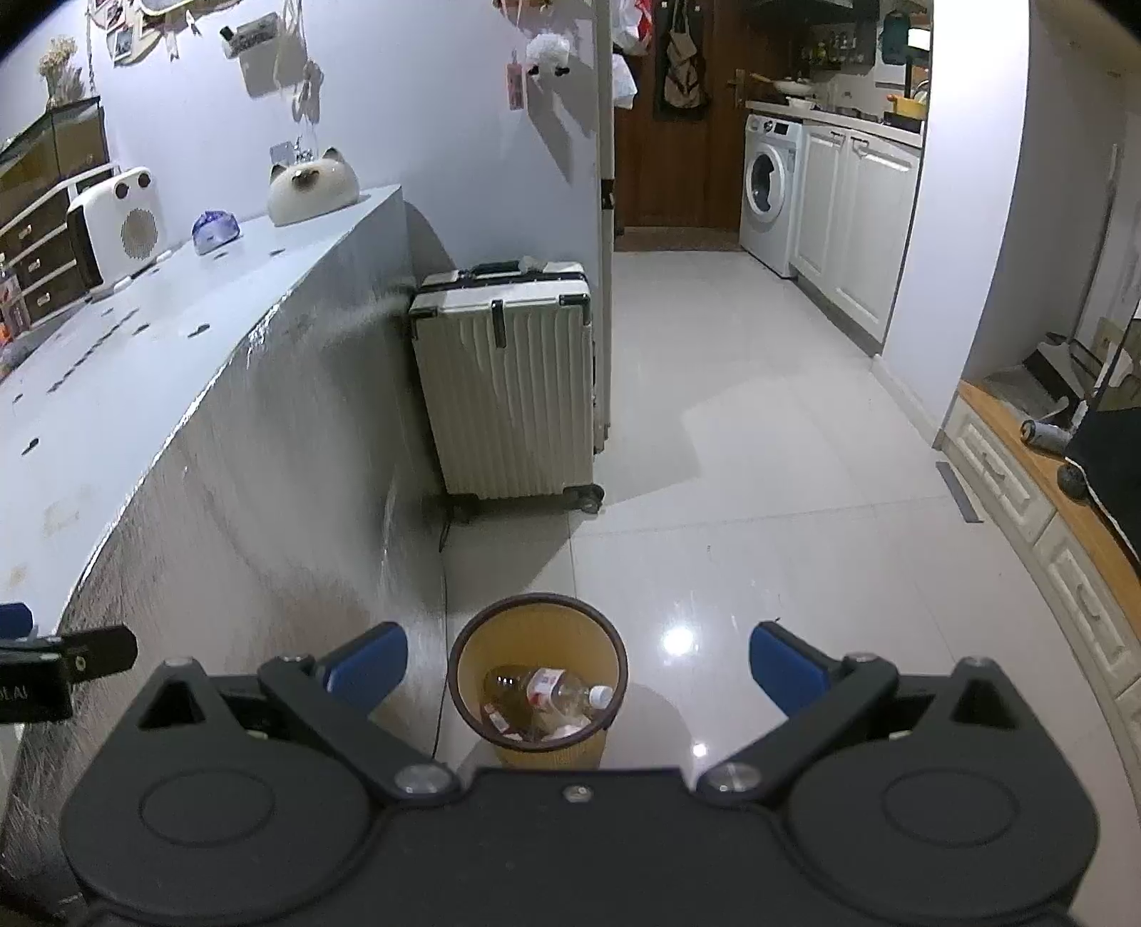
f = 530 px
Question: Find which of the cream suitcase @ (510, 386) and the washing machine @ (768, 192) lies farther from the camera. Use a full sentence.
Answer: Comparing how far the cream suitcase @ (510, 386) and the washing machine @ (768, 192) are from the camera, the farther is the washing machine.

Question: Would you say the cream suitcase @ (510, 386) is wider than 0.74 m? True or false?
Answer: False.

